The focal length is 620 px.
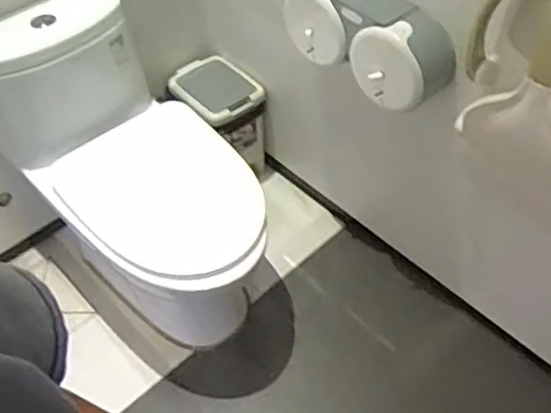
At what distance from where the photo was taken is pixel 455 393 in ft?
5.006

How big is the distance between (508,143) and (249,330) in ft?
2.650

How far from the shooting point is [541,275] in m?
1.413

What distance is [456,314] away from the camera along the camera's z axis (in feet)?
5.509

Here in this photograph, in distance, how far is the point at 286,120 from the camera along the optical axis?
6.594ft

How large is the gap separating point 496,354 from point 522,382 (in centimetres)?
9.4

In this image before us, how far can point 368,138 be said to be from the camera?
6.059 ft

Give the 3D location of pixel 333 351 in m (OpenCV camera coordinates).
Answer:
(0.154, 0.382, 1.658)

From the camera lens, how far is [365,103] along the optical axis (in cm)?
181.8

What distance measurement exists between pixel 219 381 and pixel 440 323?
0.601m

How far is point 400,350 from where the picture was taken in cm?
164.0

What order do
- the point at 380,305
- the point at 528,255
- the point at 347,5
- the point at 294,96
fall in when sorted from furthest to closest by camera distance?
1. the point at 294,96
2. the point at 380,305
3. the point at 528,255
4. the point at 347,5

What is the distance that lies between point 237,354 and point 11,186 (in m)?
0.775

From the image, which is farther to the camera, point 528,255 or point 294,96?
point 294,96

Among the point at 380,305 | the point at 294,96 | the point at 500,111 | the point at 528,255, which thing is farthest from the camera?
the point at 294,96

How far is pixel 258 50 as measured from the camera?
75.36 inches

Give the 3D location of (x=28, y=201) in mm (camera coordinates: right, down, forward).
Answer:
(-690, -16, 1775)

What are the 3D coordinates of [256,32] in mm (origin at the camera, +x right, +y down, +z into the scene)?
(-59, -532, 1881)

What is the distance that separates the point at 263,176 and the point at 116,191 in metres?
0.674

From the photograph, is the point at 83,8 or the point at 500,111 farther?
the point at 83,8

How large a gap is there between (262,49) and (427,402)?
112.1 centimetres

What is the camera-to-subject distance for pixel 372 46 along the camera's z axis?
3.909 feet

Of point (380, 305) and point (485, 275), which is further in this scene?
point (380, 305)
